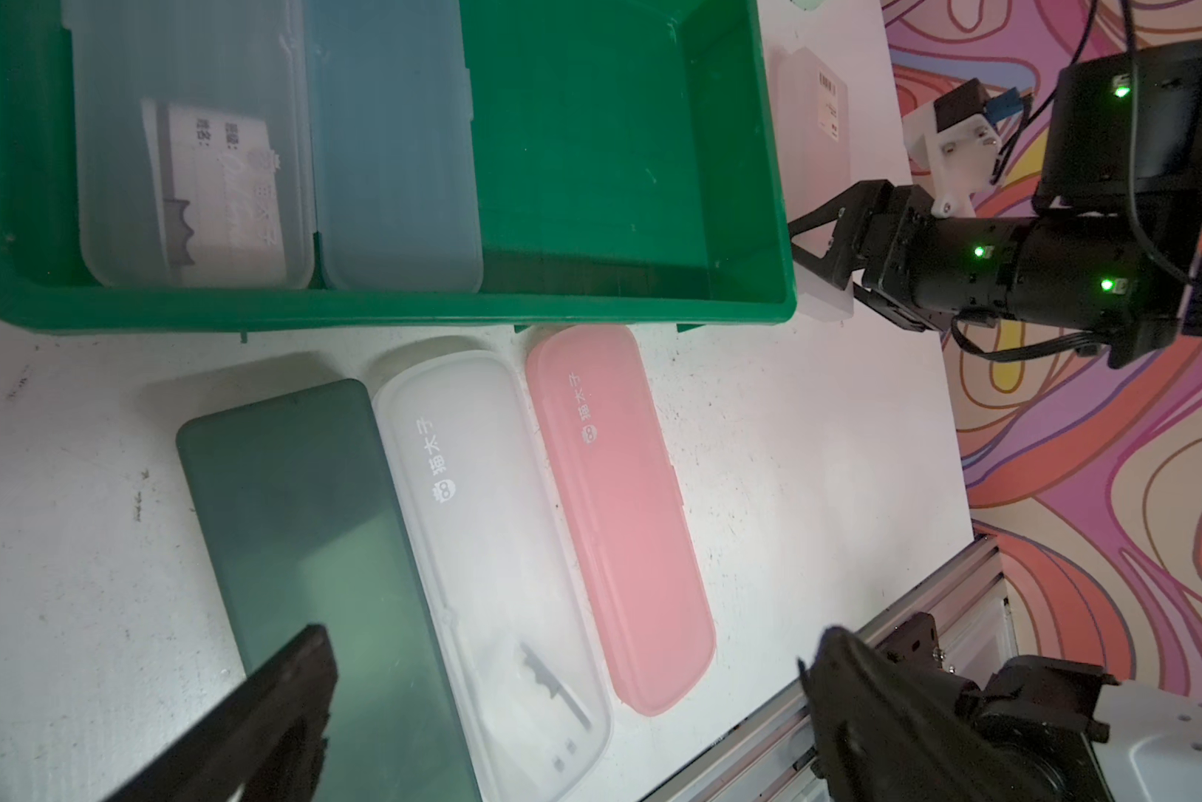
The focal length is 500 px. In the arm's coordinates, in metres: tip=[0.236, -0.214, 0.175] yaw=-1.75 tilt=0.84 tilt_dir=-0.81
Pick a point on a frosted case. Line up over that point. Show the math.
Frosted case: at (491, 559)
Going straight down, the gripper lands at: (389, 553)
Offset right in the picture ≈ 0.050 m
Offset up in the picture ≈ -0.007 m
Picture right, in the arm's axes = (cos(yaw), sin(yaw)) = (cos(-1.75), sin(-1.75)) = (-0.178, -0.984)
Picture up, in the arm's axes = (-sin(yaw), cos(yaw)) = (0.984, -0.178)
Move = offset right * picture right + offset up * picture up = 0.050 * (-0.178, -0.984) + (-0.007) * (0.984, -0.178) = (-0.016, -0.048) m
Target = tip + move = (0.236, -0.214) + (-0.016, -0.048) = (0.220, -0.262) m
Distance to move = sqrt((-0.016)^2 + (-0.048)^2) = 0.051 m
Lined up to begin with (within 0.02 m)? 0.051 >= 0.02, so no
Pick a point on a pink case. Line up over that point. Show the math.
Pink case: at (590, 389)
Going straight down, the gripper lands at: (389, 553)
Offset right in the picture ≈ 0.107 m
Offset up in the picture ≈ 0.075 m
Picture right, in the arm's axes = (cos(yaw), sin(yaw)) = (cos(-1.75), sin(-1.75)) = (-0.178, -0.984)
Picture up, in the arm's axes = (-sin(yaw), cos(yaw)) = (0.984, -0.178)
Move = offset right * picture right + offset up * picture up = 0.107 * (-0.178, -0.984) + 0.075 * (0.984, -0.178) = (0.055, -0.119) m
Target = tip + move = (0.236, -0.214) + (0.055, -0.119) = (0.291, -0.333) m
Distance to move = sqrt(0.055^2 + (-0.119)^2) = 0.131 m
Lined up to begin with (within 0.02 m)? 0.131 >= 0.02, so no
